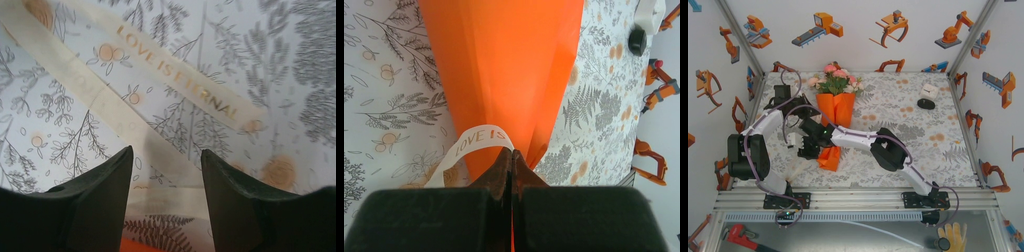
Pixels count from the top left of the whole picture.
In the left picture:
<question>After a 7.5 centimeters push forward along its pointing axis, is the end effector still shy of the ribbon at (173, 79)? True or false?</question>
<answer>false</answer>
